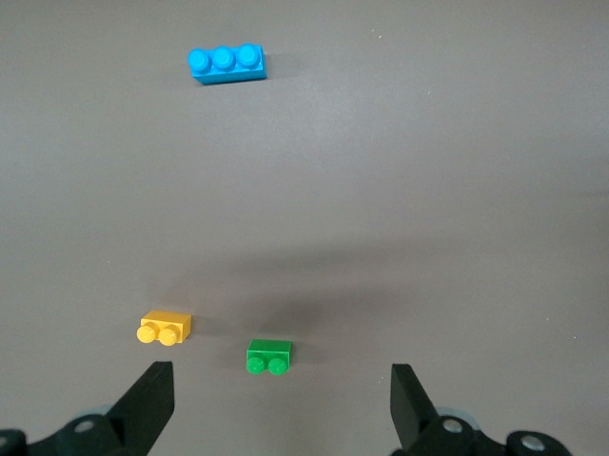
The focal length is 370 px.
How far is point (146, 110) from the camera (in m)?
0.53
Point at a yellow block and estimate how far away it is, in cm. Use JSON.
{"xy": [166, 327], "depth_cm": 53.2}
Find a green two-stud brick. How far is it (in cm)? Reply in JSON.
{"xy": [269, 355], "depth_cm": 53.8}
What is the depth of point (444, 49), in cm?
50.2
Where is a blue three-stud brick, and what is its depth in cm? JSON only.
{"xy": [223, 64], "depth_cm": 46.5}
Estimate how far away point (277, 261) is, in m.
0.56
